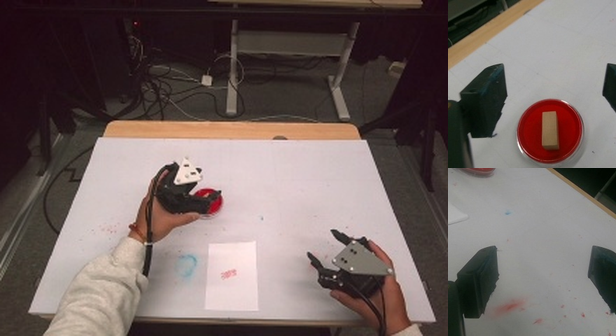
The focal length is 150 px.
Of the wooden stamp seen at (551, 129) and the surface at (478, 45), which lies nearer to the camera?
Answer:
the wooden stamp seen at (551, 129)
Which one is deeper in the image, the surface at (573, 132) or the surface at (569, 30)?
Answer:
the surface at (569, 30)
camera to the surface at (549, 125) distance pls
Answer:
about 155 millimetres
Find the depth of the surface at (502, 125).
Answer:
about 209 millimetres
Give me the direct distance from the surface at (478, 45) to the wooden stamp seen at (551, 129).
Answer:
about 278 millimetres
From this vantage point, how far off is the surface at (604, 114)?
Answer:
about 183 millimetres
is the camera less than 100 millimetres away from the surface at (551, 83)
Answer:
no
